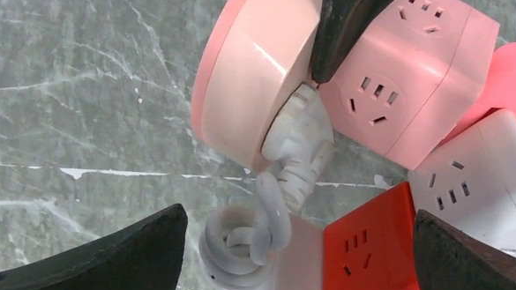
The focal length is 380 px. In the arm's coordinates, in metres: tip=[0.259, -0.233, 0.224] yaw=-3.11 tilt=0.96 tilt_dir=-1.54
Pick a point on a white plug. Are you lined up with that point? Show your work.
White plug: at (298, 142)
Spot straight below the gripper: (299, 215)
Error right in the image: about 0.000 m
Error up in the image: about 0.027 m
Image right, in the arm's axes = (cos(yaw), sin(yaw)) = (cos(-3.11), sin(-3.11)) = (-1.000, -0.032)
Image up, in the arm's axes = (-sin(yaw), cos(yaw)) = (0.032, -1.000)
Move = error right * image right + error up * image up = 0.000 * (-1.000, -0.032) + 0.027 * (0.032, -1.000) = (0.001, -0.027) m
Target = tip + move = (0.259, -0.233) + (0.001, -0.027) = (0.260, -0.260) m
Length of the move = sqrt(0.001^2 + (-0.027)^2) = 0.027 m
Lined up (within 0.02 m)? 0.027 >= 0.02, so no
